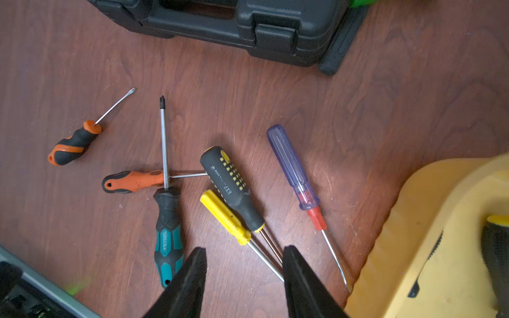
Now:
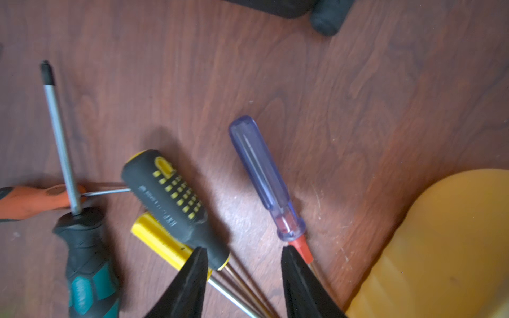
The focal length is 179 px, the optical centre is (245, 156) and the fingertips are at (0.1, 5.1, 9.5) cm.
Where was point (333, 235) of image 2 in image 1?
[343, 213]
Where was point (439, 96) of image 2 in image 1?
[413, 109]
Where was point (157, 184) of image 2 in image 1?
[221, 165]
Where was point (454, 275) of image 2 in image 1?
[419, 220]
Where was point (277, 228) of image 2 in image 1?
[299, 202]
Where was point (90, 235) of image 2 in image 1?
[173, 202]
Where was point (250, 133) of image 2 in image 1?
[280, 135]
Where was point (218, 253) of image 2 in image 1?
[256, 218]
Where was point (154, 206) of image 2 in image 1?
[219, 180]
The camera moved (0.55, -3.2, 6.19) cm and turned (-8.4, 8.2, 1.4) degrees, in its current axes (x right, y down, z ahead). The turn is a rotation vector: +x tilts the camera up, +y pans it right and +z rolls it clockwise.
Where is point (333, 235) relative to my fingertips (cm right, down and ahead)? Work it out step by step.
In image 1: (343, 213)
Lens distortion: small
Without the rotation = (343, 213) rotated by (8.4, -8.2, -1.4) degrees = (310, 181)
Parallax in y = 181 - 235 = -54 px
Pixels from centre = 181 - 156 = 25 px
Depth = (focal length * move down - pixels from centre * move ahead) / parallax = (179 * (-3.2) - 25 * 6.19) / (-54) = (-572.8 - 154.75) / (-54) = -727.55 / (-54) = 13.5 cm
Right of the camera: about 6.7 cm
Down from the camera: about 5.6 cm
From the fingertips = (right, down, depth) - fingertips = (6.7, 5.6, 13.5) - (0.1, 5.1, 9.5) = (6.6, 0.5, 4.0) cm
Is that point where the fingertips would close? no
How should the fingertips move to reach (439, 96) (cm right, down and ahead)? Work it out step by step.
In image 1: (413, 109)
Lens distortion: small
Without the rotation = (413, 109) rotated by (8.4, -8.2, -1.4) degrees = (375, 83)
Parallax in x = 375 - 439 = -64 px
Pixels from centre = 375 - 245 = 130 px
Depth = (focal length * move right - pixels from centre * move ahead) / parallax = (179 * 0.55 - 130 * 6.19) / (-64) = (98.45 - 804.7) / (-64) = -706.25 / (-64) = 11.0 cm
Right of the camera: about 12.0 cm
Down from the camera: about -3.4 cm
From the fingertips = (right, down, depth) - fingertips = (12.0, -3.4, 11.0) - (0.1, 5.1, 9.5) = (11.9, -8.5, 1.5) cm
Is that point where the fingertips would close? no
